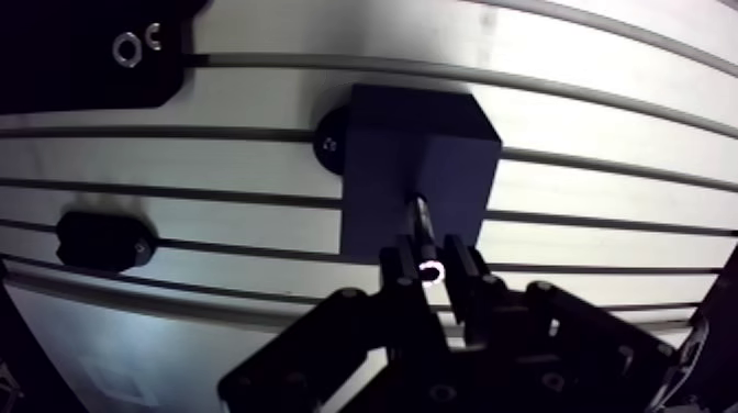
**Question:** What is the distance between the camera and the dark blue block at (384,165), in millimetres? Reply in plain English.
**Answer:** As far as I can tell, the dark blue block at (384,165) is 198 mm from the camera.

**Question:** What's the length of the vector from the dark blue block at (384,165) to the spot at (383,131), in millimetres? Reply in plain English.
**Answer:** The distance separating the dark blue block at (384,165) and the spot at (383,131) is roughly 17 mm.

**Question:** Find the depth of the spot at (383,131). Give it in millimetres. Reply in plain English.
**Answer:** Measured from the camera, the spot at (383,131) is 190 mm away.

**Question:** Report the depth value at the spot at (404,175). Give it in millimetres. Reply in plain English.
**Answer:** Relative to the camera, the spot at (404,175) sits at a depth of 201 mm.

**Question:** What's the depth to the spot at (623,36), in millimetres? Reply in plain English.
**Answer:** Measured from the camera, the spot at (623,36) is 214 mm away.

**Question:** I'd like to know the distance between the spot at (404,175) and the spot at (528,138). Give it in millimetres. Reply in plain English.
**Answer:** A straight line from the spot at (404,175) to the spot at (528,138) would be 113 mm long.

**Question:** What depth does the camera see the spot at (211,32) at, in millimetres? Reply in plain English.
**Answer:** From where the picture was taken, the spot at (211,32) is about 231 mm away.

